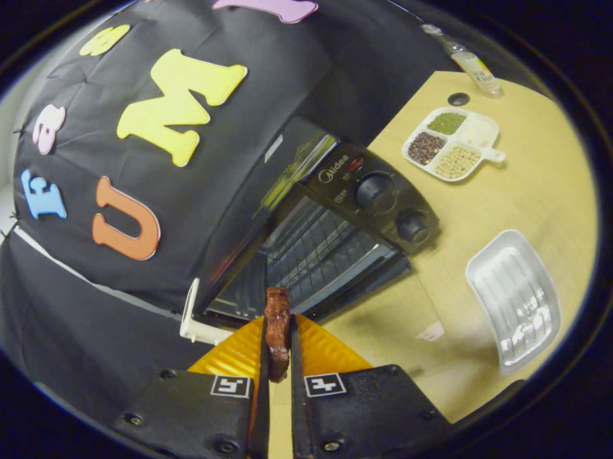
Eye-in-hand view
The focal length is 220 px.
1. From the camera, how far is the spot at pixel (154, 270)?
Close to 650 mm.
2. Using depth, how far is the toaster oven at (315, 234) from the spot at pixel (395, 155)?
Roughly 246 mm in a straight line.
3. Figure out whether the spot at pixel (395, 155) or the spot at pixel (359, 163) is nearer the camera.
The spot at pixel (359, 163) is nearer the lens.
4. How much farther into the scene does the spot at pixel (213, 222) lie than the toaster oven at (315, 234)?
203 mm, approximately.
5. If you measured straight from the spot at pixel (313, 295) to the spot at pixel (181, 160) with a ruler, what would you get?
Estimated: 525 mm.
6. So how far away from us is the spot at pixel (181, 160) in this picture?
That's 500 mm.
